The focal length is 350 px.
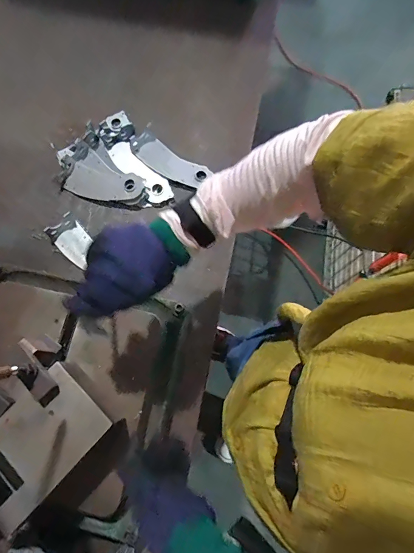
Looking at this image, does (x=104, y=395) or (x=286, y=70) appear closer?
(x=104, y=395)

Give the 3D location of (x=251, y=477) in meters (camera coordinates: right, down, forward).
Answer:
(0.048, 0.226, 0.408)

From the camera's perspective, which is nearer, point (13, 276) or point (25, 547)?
point (25, 547)

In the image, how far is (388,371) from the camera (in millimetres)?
233

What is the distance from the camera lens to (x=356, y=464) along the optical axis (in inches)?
9.16

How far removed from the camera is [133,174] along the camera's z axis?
68.7 centimetres

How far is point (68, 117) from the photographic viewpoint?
73.3 cm

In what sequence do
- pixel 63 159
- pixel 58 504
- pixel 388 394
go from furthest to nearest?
1. pixel 63 159
2. pixel 58 504
3. pixel 388 394

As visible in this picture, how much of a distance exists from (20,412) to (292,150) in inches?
18.39

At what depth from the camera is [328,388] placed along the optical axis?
25.7cm

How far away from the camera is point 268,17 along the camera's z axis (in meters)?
0.977

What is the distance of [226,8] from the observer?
97.3cm

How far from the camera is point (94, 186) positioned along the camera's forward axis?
70.1 cm

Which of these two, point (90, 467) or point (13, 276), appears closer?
point (90, 467)

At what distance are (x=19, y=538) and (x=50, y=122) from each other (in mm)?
749

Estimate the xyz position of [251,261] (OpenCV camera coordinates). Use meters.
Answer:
(0.164, -0.063, 1.400)

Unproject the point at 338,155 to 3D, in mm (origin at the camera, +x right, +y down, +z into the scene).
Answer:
(113, -106, 316)

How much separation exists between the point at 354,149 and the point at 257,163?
0.361ft

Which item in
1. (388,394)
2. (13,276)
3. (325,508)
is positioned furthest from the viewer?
(13,276)

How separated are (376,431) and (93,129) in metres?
0.711

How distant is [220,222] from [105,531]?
0.475 metres

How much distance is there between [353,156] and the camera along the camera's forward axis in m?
0.301

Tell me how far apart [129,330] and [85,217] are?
0.262 meters
